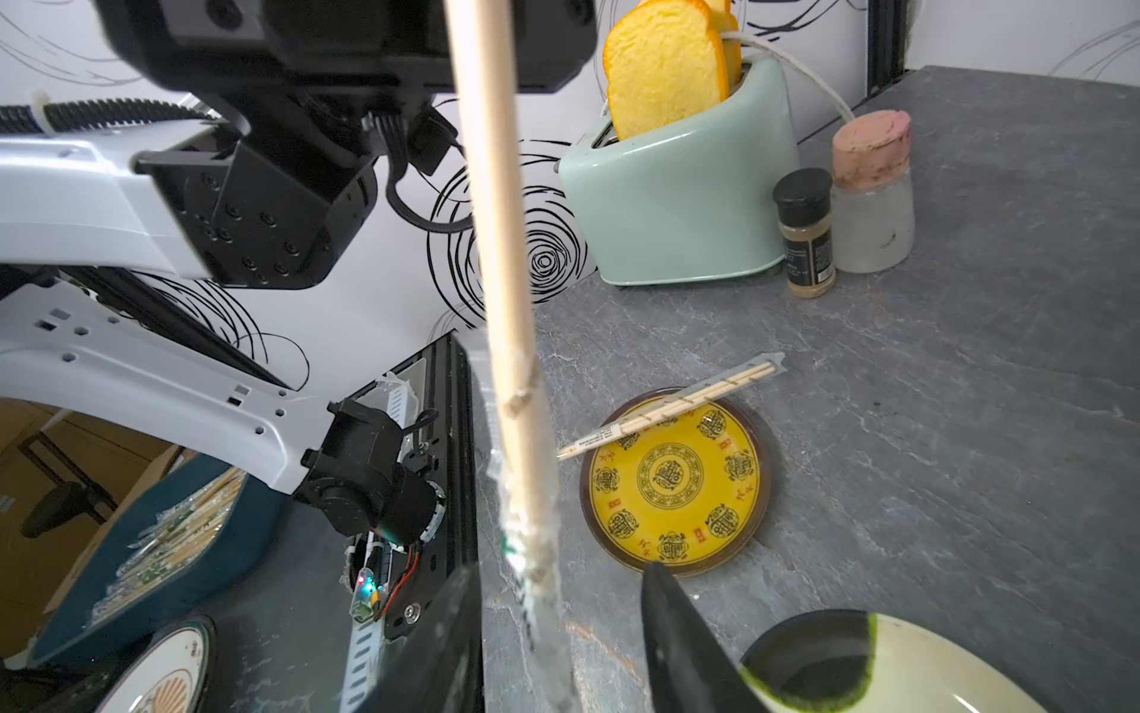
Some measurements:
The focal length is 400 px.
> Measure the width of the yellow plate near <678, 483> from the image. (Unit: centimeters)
Probably around 13.8 cm.
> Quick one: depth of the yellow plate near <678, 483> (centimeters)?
The yellow plate near <678, 483> sits about 32.0 cm away.
